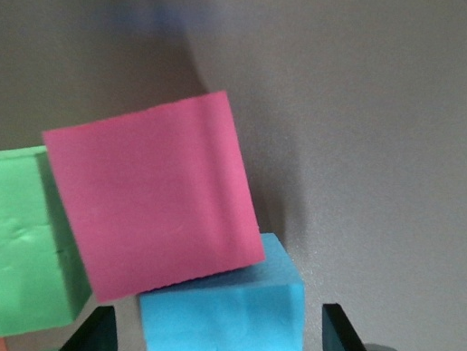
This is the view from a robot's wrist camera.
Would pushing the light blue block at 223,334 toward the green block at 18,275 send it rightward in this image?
no

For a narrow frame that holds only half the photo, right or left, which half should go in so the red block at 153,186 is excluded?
right

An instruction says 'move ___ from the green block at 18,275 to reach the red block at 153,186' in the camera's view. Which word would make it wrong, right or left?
left

